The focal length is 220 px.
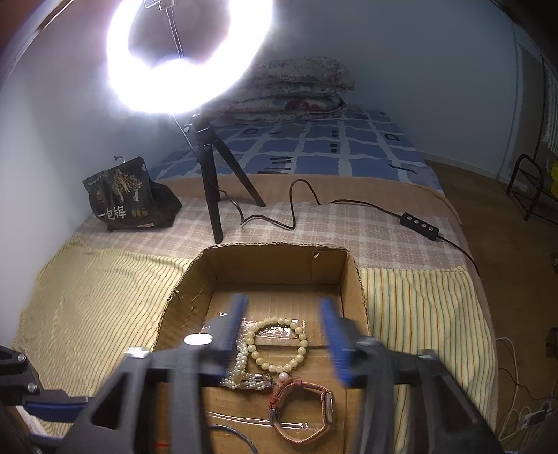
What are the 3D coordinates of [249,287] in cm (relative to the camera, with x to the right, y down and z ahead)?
(-3.7, 5.4, 25.5)

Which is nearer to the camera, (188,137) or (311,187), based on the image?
(188,137)

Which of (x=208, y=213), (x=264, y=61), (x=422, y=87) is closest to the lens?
(x=208, y=213)

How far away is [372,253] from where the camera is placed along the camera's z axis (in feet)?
0.918

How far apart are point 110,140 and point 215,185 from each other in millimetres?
598

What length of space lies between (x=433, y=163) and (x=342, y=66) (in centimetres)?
99.4

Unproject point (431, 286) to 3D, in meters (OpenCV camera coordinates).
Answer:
(0.190, 0.055, 0.218)

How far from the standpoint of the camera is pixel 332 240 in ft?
1.007

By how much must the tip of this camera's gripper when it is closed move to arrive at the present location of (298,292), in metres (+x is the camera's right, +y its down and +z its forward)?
(0.020, 0.021, 0.114)

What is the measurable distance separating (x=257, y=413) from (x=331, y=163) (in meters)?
0.543

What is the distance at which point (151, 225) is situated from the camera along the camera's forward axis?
375 mm

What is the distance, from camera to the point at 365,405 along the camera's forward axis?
46mm

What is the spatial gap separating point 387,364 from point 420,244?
0.913 feet

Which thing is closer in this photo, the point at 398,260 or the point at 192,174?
the point at 398,260

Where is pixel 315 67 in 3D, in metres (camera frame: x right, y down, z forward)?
(0.147, -0.743, 0.678)

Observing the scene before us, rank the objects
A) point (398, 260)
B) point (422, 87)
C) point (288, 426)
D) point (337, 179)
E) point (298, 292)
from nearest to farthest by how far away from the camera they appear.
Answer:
point (288, 426)
point (298, 292)
point (398, 260)
point (337, 179)
point (422, 87)

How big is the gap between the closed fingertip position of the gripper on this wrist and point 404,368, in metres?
0.083

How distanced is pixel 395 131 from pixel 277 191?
724mm

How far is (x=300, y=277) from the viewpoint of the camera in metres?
0.243

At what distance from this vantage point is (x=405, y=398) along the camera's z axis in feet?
0.458

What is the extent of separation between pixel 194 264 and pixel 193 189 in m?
0.321

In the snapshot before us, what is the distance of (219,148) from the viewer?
0.302m

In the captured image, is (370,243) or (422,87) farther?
(422,87)

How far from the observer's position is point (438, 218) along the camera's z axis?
305 mm

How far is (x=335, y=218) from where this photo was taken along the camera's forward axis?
339mm

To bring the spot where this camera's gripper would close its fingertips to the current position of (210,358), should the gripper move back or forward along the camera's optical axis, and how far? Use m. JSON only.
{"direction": "back", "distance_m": 0.062}

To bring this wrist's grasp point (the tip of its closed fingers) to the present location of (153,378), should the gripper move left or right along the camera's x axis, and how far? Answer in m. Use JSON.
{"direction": "left", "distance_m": 0.047}
